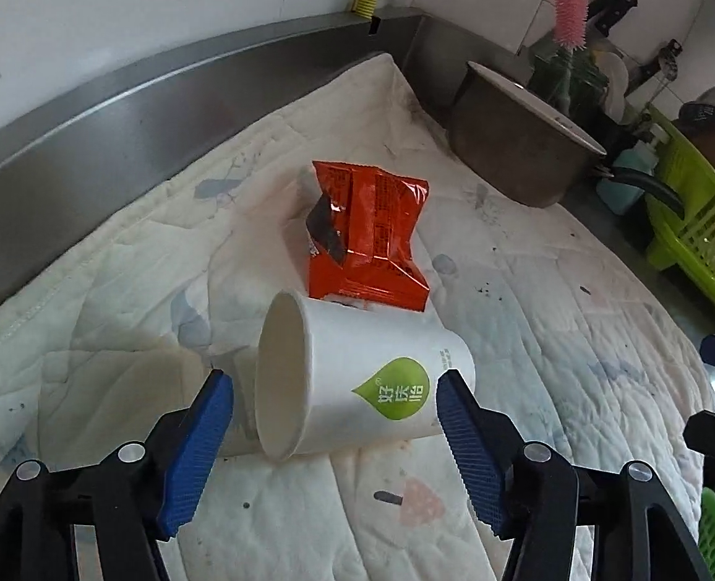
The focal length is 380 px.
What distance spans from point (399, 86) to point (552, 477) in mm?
438

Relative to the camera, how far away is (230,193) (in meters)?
0.218

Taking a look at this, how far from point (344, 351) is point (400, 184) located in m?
0.156

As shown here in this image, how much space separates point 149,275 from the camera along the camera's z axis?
176mm

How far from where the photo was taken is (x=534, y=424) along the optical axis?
213 mm

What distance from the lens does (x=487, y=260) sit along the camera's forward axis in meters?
0.296

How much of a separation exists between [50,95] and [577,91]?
605 millimetres

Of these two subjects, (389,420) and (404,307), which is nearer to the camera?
(389,420)

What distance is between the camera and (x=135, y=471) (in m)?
0.064

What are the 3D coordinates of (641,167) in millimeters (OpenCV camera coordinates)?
(427, -178, 432)

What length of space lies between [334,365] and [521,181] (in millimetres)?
322

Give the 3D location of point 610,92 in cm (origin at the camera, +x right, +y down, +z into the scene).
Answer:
(41.9, -31.6, 46.0)

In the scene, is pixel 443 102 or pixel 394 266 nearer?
pixel 394 266

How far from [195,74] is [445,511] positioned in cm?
24.6

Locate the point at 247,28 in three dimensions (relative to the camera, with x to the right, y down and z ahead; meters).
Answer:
(-0.066, -0.161, 0.188)

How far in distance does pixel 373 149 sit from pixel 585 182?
403 millimetres

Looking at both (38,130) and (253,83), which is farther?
(253,83)

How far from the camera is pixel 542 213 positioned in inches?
14.86

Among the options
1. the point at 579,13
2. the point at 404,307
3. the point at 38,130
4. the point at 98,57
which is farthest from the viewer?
the point at 579,13

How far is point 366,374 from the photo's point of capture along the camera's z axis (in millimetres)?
130

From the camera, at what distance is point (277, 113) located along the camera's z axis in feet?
0.772

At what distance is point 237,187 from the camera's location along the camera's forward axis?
222mm

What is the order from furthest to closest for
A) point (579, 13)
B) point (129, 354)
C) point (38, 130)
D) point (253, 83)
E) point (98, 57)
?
point (579, 13) → point (253, 83) → point (129, 354) → point (98, 57) → point (38, 130)
